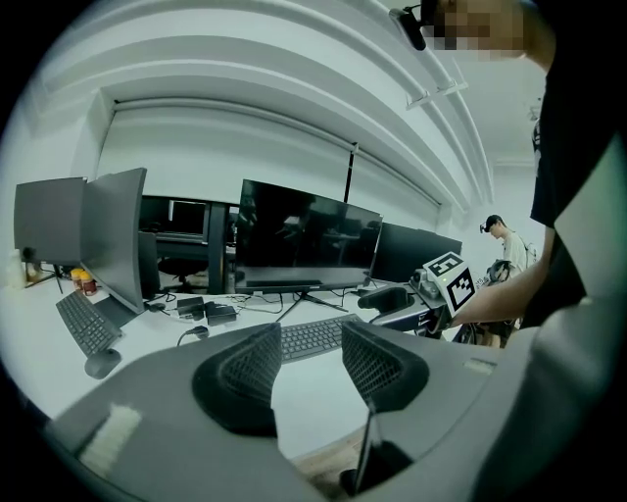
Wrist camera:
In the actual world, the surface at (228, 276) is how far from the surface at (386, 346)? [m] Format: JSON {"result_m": 1.069}
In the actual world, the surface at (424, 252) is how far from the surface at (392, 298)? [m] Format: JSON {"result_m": 0.639}
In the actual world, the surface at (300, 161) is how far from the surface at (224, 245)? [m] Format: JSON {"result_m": 0.719}
